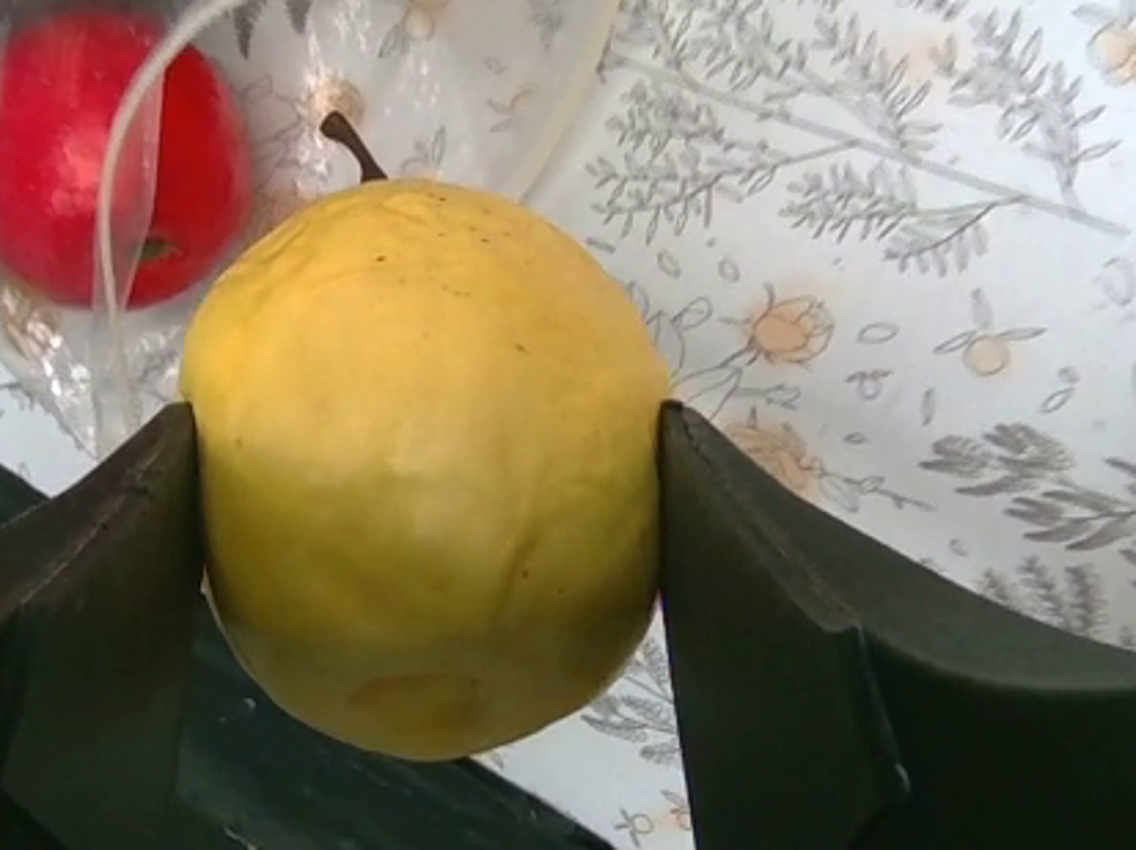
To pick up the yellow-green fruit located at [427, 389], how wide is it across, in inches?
Something like 2.1 in.
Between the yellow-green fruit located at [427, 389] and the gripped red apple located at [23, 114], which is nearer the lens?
the yellow-green fruit
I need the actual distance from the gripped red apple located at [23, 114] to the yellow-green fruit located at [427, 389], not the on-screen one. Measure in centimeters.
Best guess: 17.7 cm.
